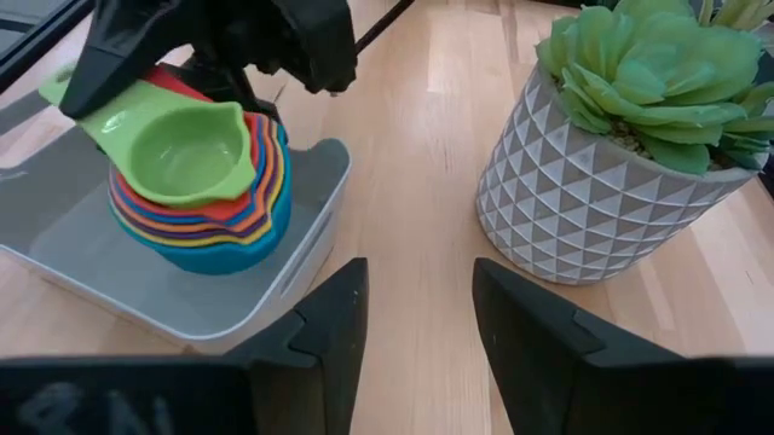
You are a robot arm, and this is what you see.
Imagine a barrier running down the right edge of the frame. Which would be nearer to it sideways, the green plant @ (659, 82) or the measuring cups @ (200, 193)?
The green plant
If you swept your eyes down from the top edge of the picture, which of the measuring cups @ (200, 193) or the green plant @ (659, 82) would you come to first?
The green plant
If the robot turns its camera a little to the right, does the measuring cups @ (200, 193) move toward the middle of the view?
No
